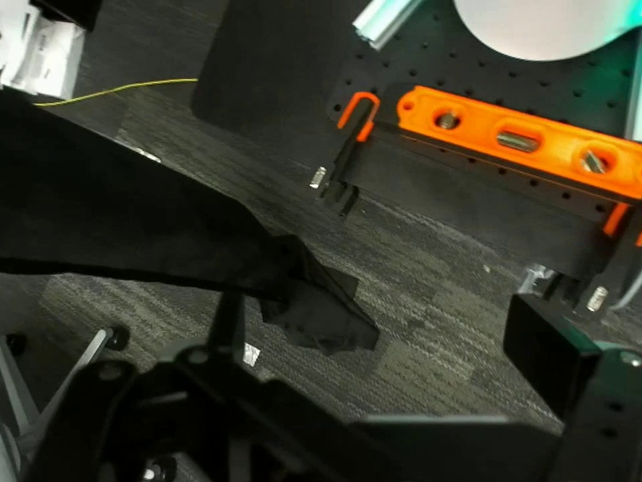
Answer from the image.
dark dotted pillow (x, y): Can't see any dark dotted pillow.
the orange level at <531, 140> observed depth: 39.3cm.
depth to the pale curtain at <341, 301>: Not in this picture.
pixel <477, 244> compared to pixel <142, 452>, nearer: Pixel <142, 452>.
